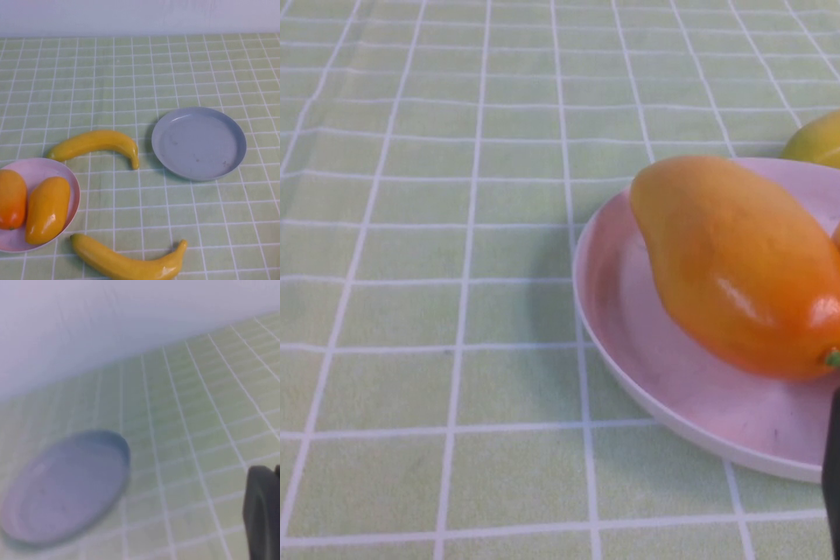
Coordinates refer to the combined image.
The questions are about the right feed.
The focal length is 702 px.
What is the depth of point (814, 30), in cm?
55.6
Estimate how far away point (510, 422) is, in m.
0.259
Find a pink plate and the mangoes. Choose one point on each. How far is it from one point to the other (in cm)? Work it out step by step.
Pink plate: pixel (636, 338), depth ≈ 29.1 cm
Mangoes: pixel (741, 275), depth ≈ 23.9 cm
Difference in the image plane ≈ 4.3 cm
Depth difference = 29.1 − 23.9 = 5.2 cm
Distance = √(difference in the image plane² + depth difference²) = √(4.3² + 5.2²) = 6.7 cm
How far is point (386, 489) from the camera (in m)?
0.236
